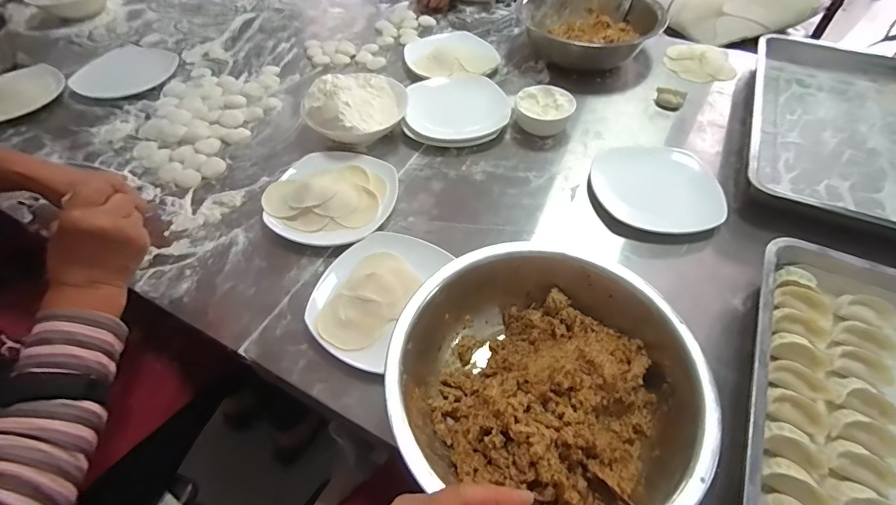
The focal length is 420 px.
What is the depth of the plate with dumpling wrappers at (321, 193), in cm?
61.8
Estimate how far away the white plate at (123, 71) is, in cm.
86.3
